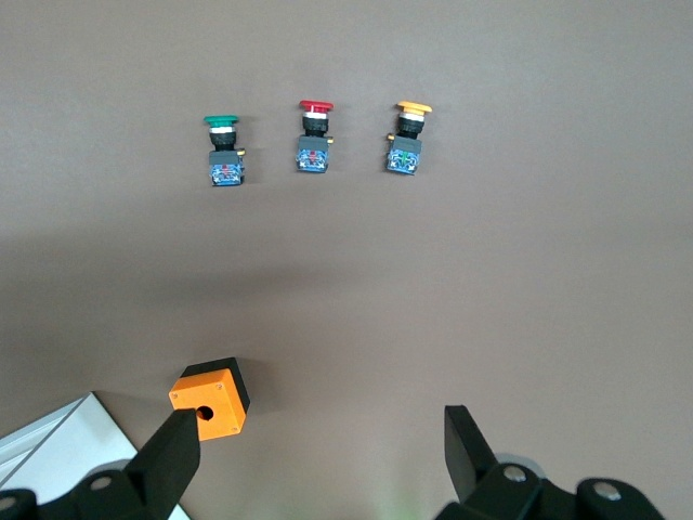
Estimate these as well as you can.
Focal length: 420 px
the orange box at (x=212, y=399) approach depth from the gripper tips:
0.342 m.
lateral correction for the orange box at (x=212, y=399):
Left.
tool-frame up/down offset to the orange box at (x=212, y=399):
Down: 0.152 m.
